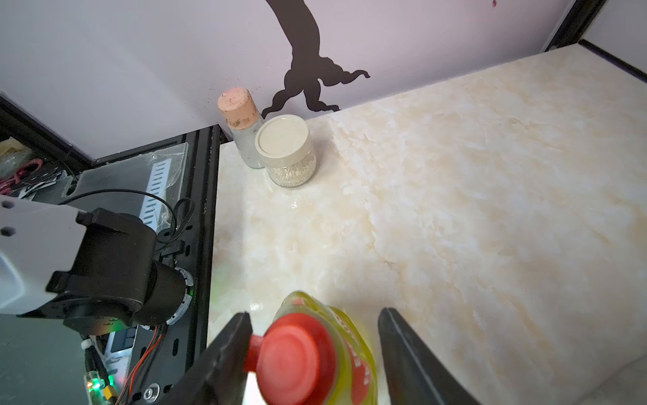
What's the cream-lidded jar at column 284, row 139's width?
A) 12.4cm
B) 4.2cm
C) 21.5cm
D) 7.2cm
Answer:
D
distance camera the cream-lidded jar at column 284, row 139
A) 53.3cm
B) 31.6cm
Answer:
B
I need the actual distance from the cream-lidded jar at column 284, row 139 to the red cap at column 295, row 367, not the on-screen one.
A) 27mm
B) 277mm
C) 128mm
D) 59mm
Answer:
B
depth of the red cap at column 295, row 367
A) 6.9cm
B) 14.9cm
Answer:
A
